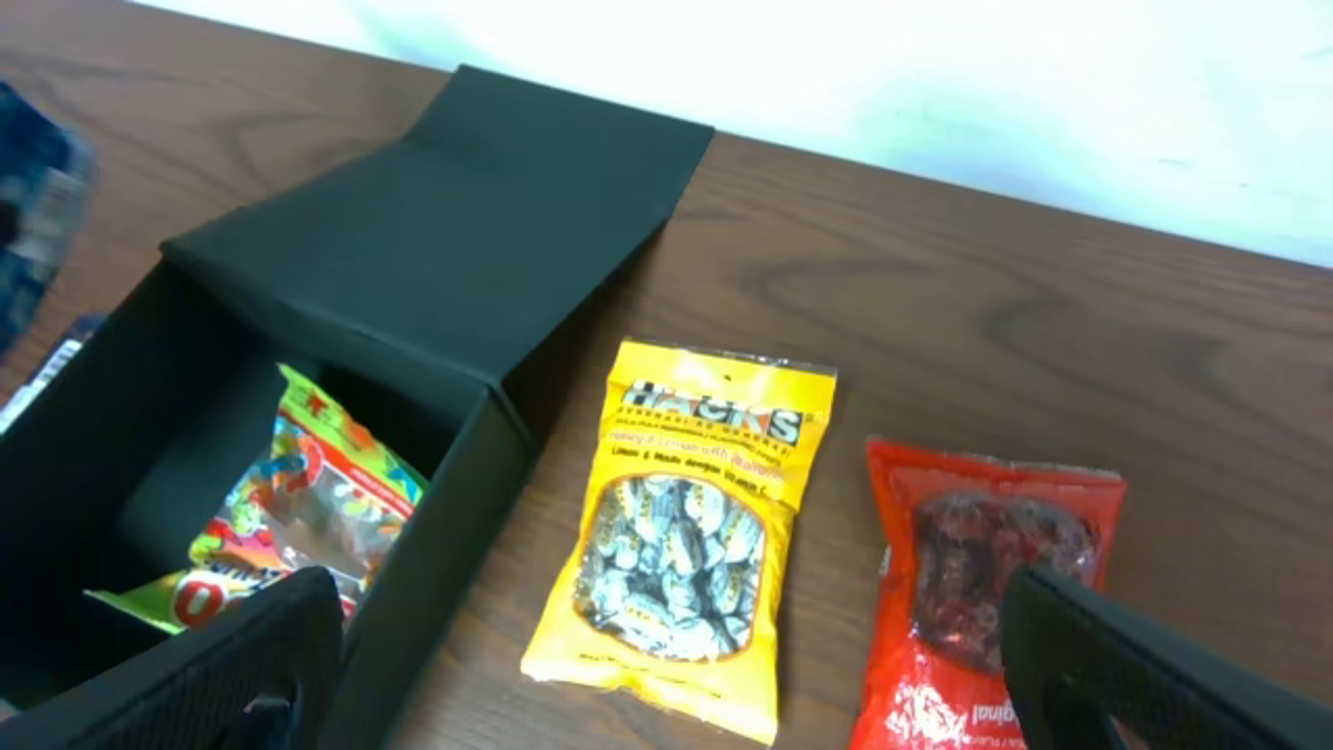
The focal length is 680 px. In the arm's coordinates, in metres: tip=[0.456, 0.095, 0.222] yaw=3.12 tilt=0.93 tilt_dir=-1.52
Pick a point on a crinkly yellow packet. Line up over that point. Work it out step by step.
Crinkly yellow packet: at (659, 617)
Spot straight below the gripper: (706, 699)
Offset right in the picture ≈ -0.020 m
Offset up in the picture ≈ 0.032 m
Picture right, in the arm's axes = (cos(yaw), sin(yaw)) = (cos(3.12), sin(3.12)) = (-1.000, 0.022)
Picture up, in the arm's axes = (-sin(yaw), cos(yaw)) = (-0.022, -1.000)
Move = offset right * picture right + offset up * picture up = -0.020 * (-1.000, 0.022) + 0.032 * (-0.022, -1.000) = (0.019, -0.032) m
Target = tip + move = (0.456, 0.095) + (0.019, -0.032) = (0.475, 0.063) m
Length of the move = sqrt(0.019^2 + (-0.032)^2) = 0.037 m
Lined up before the move (within 0.02 m)? 0.037 >= 0.02, so no
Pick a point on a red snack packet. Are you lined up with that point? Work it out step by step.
Red snack packet: at (979, 513)
Spot straight below the gripper: (706, 699)
Offset right in the picture ≈ 0.119 m
Offset up in the picture ≈ 0.072 m
Picture right, in the arm's axes = (cos(yaw), sin(yaw)) = (cos(3.12), sin(3.12)) = (-1.000, 0.022)
Picture up, in the arm's axes = (-sin(yaw), cos(yaw)) = (-0.022, -1.000)
Move = offset right * picture right + offset up * picture up = 0.119 * (-1.000, 0.022) + 0.072 * (-0.022, -1.000) = (-0.121, -0.069) m
Target = tip + move = (0.456, 0.095) + (-0.121, -0.069) = (0.335, 0.026) m
Length of the move = sqrt((-0.121)^2 + (-0.069)^2) = 0.139 m
Lined up (within 0.02 m)? 0.139 >= 0.02, so no
